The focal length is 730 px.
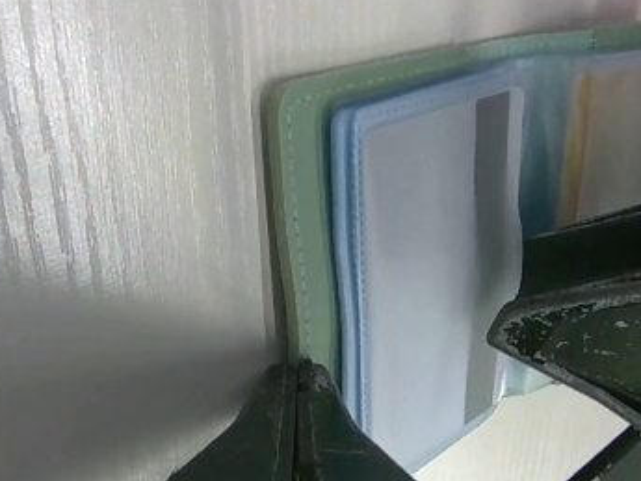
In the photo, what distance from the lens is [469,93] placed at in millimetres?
161

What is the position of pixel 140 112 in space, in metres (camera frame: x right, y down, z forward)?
(-0.028, -0.020, 0.112)

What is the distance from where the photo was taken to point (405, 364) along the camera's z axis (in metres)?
0.168

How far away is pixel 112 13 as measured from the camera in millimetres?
105

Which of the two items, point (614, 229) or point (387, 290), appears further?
point (614, 229)

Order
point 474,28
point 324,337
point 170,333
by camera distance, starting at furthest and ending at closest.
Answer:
point 474,28
point 324,337
point 170,333

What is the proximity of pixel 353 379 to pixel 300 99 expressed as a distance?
0.061 m

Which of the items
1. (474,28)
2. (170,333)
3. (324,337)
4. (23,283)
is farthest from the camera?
(474,28)

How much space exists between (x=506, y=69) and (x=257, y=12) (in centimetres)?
7.0

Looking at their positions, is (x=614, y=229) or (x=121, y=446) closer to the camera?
(x=121, y=446)

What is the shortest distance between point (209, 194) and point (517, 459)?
0.554 ft

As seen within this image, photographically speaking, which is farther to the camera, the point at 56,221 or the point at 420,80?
the point at 420,80

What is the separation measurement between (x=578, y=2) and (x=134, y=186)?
0.457 ft

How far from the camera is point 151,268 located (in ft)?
0.393

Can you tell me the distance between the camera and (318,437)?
10.0cm

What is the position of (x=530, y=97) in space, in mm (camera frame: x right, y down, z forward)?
(50, -34, 179)

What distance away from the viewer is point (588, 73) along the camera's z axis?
197 mm

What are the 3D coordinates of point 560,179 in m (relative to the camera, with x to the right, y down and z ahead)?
(0.064, -0.016, 0.199)

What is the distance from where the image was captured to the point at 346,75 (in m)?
0.139

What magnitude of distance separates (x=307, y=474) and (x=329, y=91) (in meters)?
0.074

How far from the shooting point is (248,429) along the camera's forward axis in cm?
10.2

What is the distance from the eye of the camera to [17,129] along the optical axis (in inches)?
3.89
